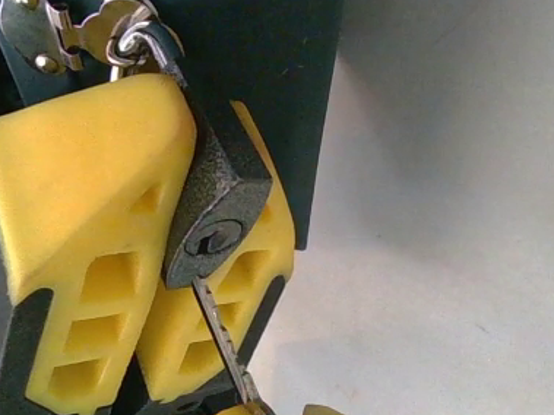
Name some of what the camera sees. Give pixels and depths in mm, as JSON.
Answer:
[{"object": "thin silvery key", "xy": [222, 338], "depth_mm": 109}, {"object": "small dark padlock", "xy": [222, 187], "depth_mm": 90}]

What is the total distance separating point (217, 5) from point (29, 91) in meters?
0.05

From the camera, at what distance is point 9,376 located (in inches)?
3.65

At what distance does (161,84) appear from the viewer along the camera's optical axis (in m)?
0.09

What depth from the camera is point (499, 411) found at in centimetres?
15.9

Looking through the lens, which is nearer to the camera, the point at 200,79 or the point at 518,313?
the point at 200,79

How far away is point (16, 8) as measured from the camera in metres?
0.12

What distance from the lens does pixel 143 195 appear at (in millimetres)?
90

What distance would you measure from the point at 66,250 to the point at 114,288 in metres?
0.01

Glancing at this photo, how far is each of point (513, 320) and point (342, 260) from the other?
0.11 meters

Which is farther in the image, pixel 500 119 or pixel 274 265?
pixel 500 119

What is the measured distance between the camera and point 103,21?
0.11 metres

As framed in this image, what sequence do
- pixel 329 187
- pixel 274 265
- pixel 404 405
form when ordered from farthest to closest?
pixel 329 187, pixel 404 405, pixel 274 265

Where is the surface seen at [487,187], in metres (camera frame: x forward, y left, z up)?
(0.161, -0.059, 0.005)

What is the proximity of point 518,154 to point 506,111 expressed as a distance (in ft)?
0.04

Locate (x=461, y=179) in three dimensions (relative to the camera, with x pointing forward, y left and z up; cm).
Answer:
(17.3, -5.5, 0.8)

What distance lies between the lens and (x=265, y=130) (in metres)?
0.13

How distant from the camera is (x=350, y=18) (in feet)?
0.78
